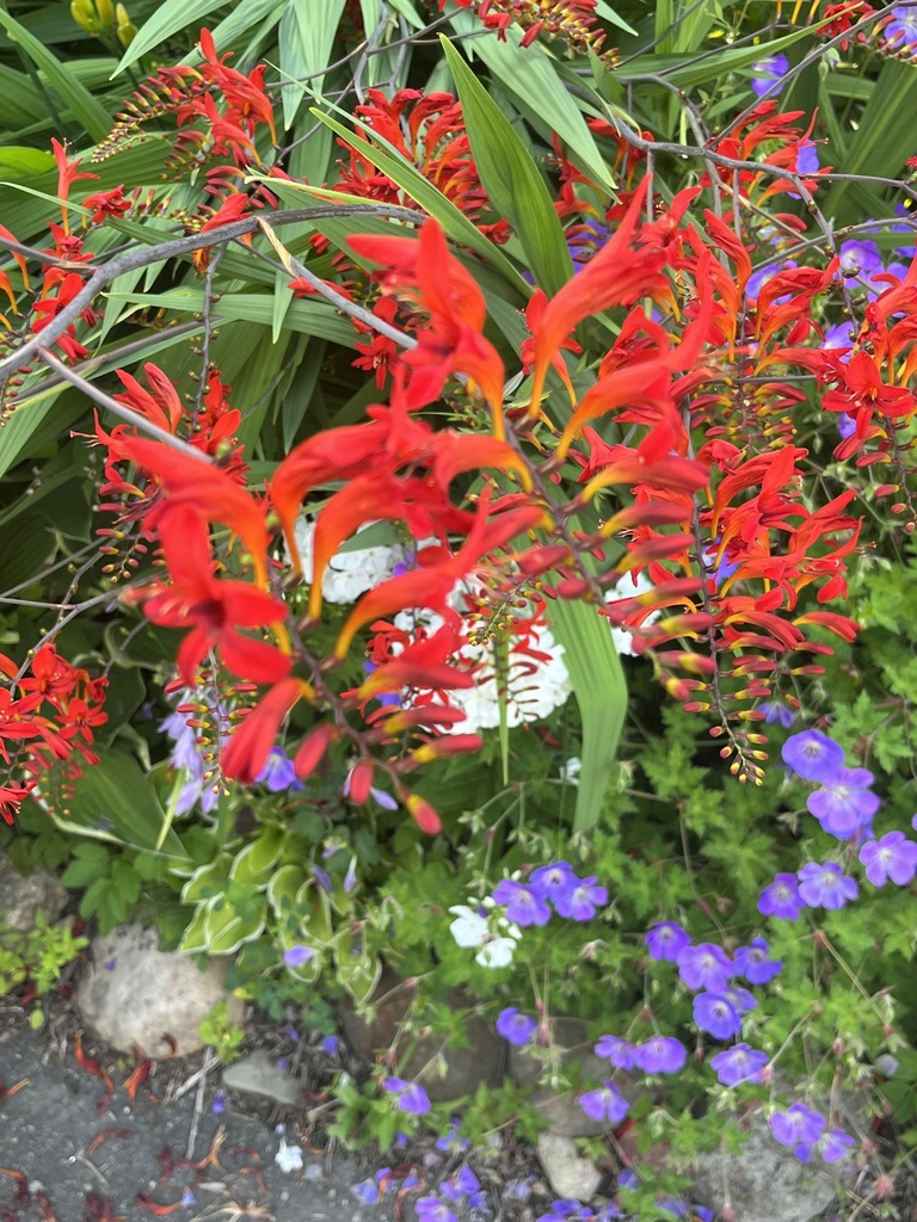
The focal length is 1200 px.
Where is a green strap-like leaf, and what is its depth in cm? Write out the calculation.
Position in the image: (511, 177)
Edges: (443, 36), (562, 285)
Apparent size = √((562 − 443)² + (285 − 36)²) = 276 px
Real size ≈ 12.4 cm
Distance = focal length × real size ÷ apparent size = 1200 × 12.4 ÷ 276 = 53.9 cm
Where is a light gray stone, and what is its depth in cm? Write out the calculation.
Position in the image: (149, 994)
Edges: (84, 977), (242, 1016)
Apparent size = √((242 − 84)² + (1016 − 977)²) = 163 px
Real size ≈ 14.1 cm
Distance = focal length × real size ÷ apparent size = 1200 × 14.1 ÷ 163 = 103.8 cm
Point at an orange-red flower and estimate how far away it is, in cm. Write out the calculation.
Position in the image: (213, 606)
Edges: (160, 523), (262, 682)
Apparent size = √((262 − 160)² + (682 − 523)²) = 189 px
Real size ≈ 4.8 cm
Distance = focal length × real size ÷ apparent size = 1200 × 4.8 ÷ 189 = 30.5 cm
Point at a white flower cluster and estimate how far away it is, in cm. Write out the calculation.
Position in the image: (521, 668)
Edges: (296, 542), (570, 685)
Apparent size = √((570 − 296)² + (685 − 542)²) = 309 px
Real size ≈ 18.9 cm
Distance = focal length × real size ÷ apparent size = 1200 × 18.9 ÷ 309 = 73.4 cm
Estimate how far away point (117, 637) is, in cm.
88.6
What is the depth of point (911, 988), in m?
0.780
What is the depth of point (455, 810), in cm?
87.0
